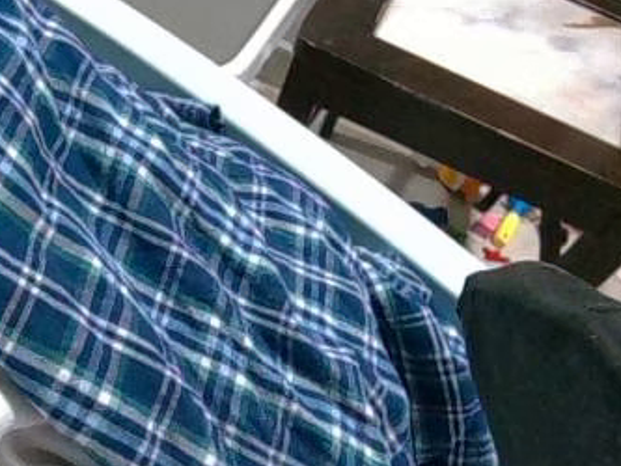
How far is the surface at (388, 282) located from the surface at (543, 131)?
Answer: 55.1 cm
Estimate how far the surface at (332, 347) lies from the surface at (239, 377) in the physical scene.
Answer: 3.0 cm
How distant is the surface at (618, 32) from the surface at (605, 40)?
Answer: 2.9 cm
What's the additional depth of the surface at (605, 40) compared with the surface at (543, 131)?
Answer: 14.9 cm
